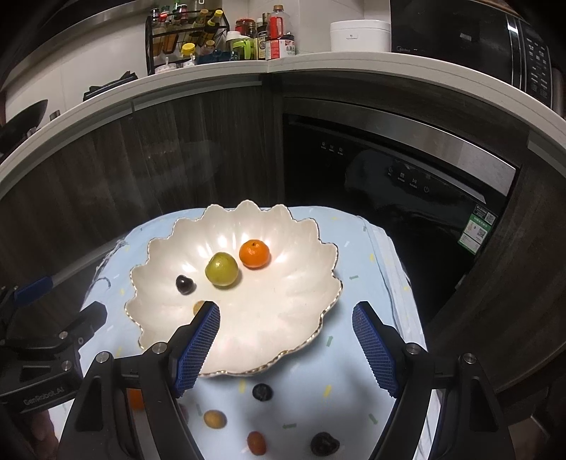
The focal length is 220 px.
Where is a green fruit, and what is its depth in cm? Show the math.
Position in the image: (221, 270)
Opposite edges: (210, 260), (235, 280)
Apparent span = √((235 - 210)² + (280 - 260)²) = 32 px
True span ≈ 4.4 cm
Distance from the camera = focal length · true span / apparent span = 220 · 4.4 / 32 = 30.3 cm
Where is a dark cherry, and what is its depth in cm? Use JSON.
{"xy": [262, 392], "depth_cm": 19.5}
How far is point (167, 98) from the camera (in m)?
0.382
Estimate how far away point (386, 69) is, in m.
0.240
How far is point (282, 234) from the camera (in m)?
0.346
